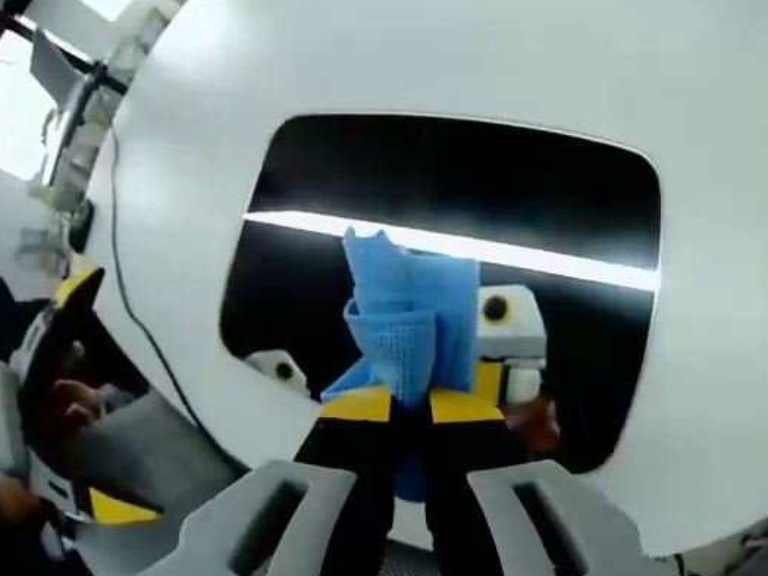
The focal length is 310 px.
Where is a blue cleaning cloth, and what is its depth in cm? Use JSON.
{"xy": [410, 315], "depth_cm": 9.6}
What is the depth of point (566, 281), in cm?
12.0
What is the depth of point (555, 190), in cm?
12.8
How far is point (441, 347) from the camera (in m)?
0.104
